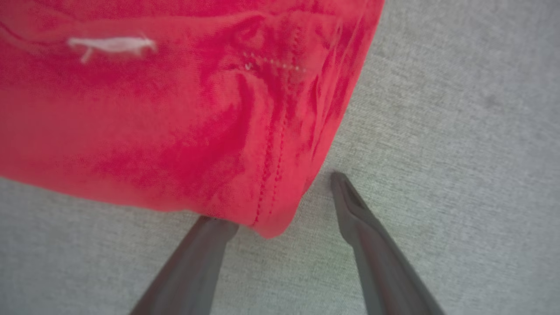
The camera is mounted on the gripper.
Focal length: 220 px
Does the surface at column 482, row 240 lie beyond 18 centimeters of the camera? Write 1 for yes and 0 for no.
0

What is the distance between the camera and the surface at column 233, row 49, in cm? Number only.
8.0

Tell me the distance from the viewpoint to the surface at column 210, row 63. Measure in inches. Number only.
3.2

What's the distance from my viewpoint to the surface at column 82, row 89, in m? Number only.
0.080

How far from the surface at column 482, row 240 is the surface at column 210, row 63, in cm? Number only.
15.1

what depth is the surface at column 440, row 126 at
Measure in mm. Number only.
95

